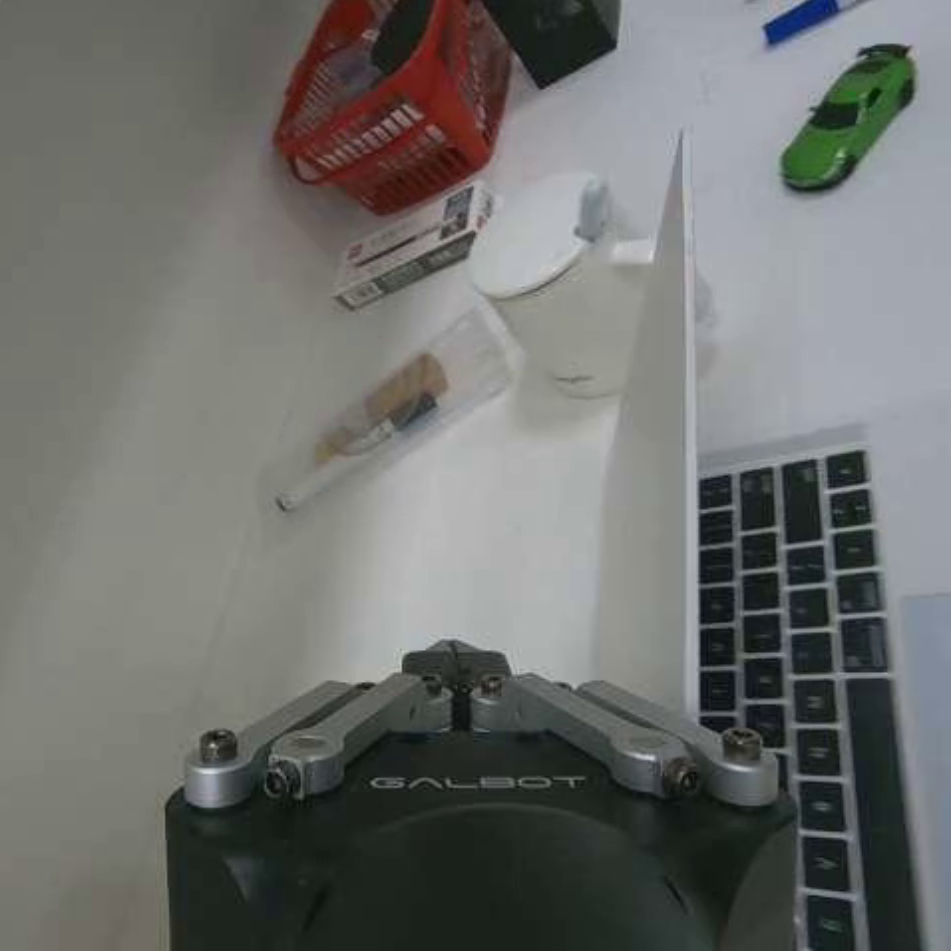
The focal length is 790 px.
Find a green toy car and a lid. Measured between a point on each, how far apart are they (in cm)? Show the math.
Green toy car: at (848, 114), depth ≈ 40.7 cm
Lid: at (530, 239), depth ≈ 40.4 cm
Offset across the image ≈ 18.1 cm
Depth offset = 40.7 - 40.4 = 0.3 cm
Total distance = √(offset across the image² + depth offset²) = √(18.1² + 0.3²) = 18.1 cm
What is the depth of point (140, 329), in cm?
56.6
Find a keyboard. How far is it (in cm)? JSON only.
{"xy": [788, 595], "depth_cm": 32.2}
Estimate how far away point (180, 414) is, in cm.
58.2
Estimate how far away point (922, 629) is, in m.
0.283
